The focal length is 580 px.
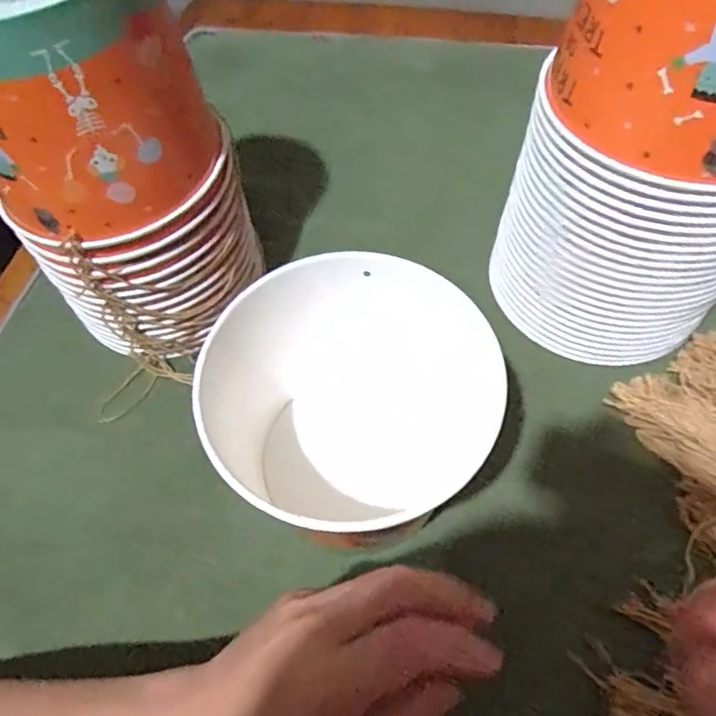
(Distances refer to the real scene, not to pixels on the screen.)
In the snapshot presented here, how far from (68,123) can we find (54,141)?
1.3 cm

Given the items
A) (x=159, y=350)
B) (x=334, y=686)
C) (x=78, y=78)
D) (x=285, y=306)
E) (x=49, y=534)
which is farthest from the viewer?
(x=159, y=350)

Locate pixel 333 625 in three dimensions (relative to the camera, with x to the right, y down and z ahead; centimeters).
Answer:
(-1.1, 10.8, 24.2)

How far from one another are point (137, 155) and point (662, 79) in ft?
0.909

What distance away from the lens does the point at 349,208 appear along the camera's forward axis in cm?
57.0

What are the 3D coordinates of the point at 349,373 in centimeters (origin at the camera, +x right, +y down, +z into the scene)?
(-0.7, 1.0, 38.9)

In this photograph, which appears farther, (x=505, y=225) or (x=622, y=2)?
(x=505, y=225)

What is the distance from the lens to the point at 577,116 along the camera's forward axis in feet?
1.088

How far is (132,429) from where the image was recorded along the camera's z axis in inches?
17.15

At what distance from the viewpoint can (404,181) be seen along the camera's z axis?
23.75 inches

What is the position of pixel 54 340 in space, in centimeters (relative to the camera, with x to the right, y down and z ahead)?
(-26.4, -1.6, 48.6)

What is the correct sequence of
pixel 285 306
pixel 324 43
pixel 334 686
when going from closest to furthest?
pixel 334 686
pixel 285 306
pixel 324 43

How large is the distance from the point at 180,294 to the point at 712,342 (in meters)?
0.389

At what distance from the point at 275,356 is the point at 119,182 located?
0.140m

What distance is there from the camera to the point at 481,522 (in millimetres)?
407

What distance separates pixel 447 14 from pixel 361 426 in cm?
70.3

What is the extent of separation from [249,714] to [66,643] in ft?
0.659

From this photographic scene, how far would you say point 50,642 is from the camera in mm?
368

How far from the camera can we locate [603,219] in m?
0.411

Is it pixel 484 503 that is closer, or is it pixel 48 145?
pixel 48 145

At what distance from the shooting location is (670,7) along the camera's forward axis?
0.266 m

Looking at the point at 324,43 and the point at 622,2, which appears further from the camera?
the point at 324,43

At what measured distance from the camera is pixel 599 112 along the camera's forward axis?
317 mm
